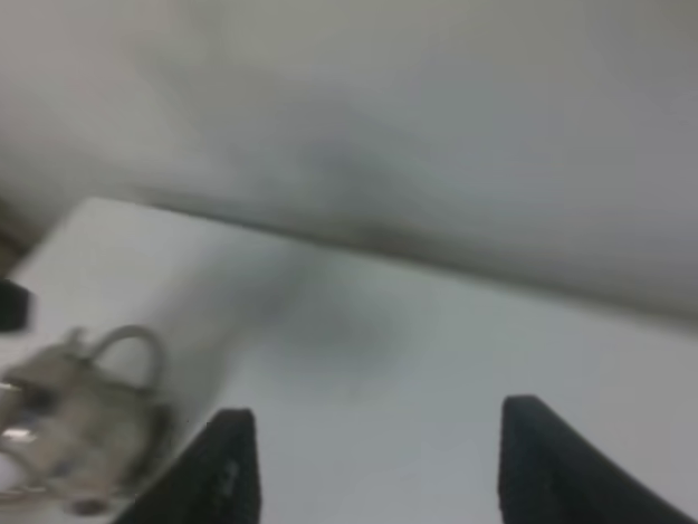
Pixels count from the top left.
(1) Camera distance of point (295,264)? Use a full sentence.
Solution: Relative to the camera, point (295,264) sits at a depth of 51.8cm.
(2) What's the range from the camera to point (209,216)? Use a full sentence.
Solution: The distance from the camera to point (209,216) is 65.0cm.
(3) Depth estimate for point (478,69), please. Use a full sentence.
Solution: The distance from the camera to point (478,69) is 32.4cm.
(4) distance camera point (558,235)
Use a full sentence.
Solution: Point (558,235) is at a depth of 38.8cm.
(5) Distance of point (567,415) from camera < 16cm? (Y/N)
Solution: N
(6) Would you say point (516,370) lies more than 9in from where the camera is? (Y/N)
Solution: Y
